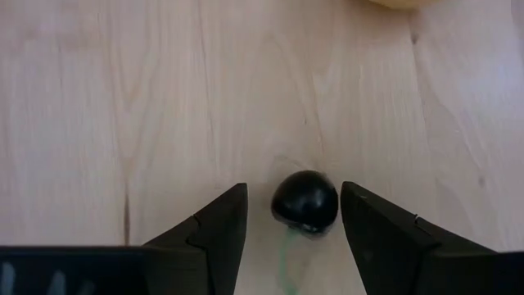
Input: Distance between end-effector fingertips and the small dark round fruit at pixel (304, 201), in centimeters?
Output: I estimate 1.0 cm.
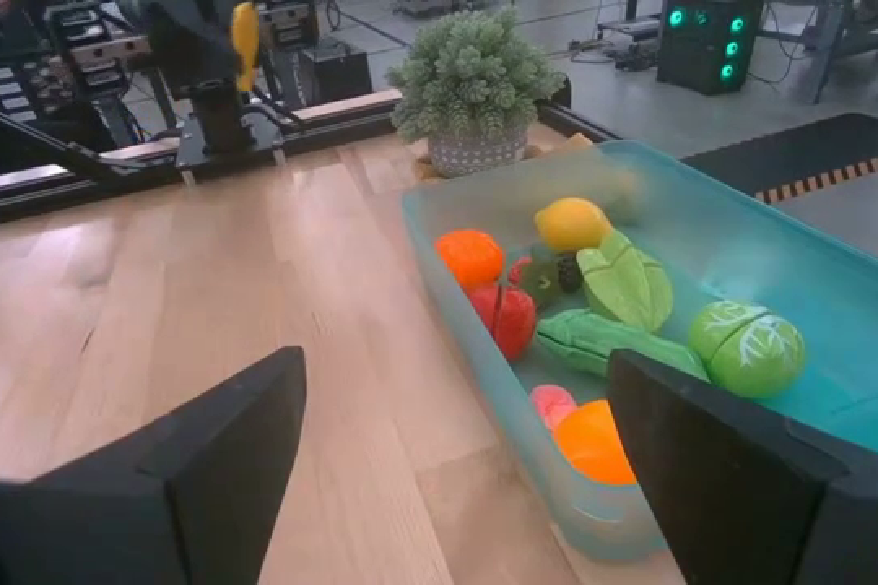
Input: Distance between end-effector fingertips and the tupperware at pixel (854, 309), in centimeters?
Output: I estimate 26.3 cm.
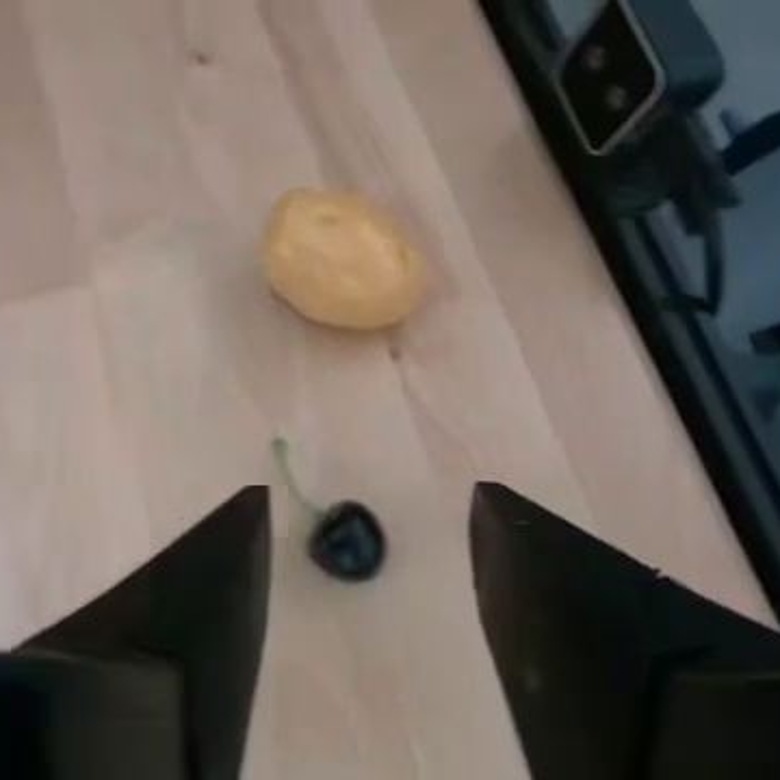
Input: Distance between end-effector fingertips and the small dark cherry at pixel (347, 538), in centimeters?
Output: I estimate 11.3 cm.
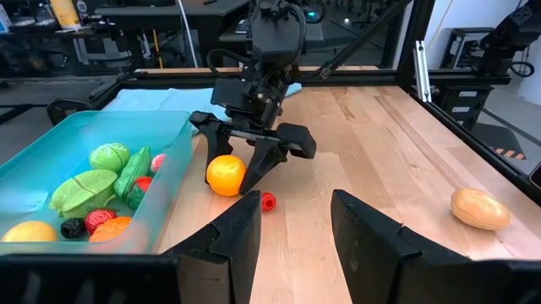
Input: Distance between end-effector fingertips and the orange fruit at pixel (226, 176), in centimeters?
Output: I estimate 24.2 cm.
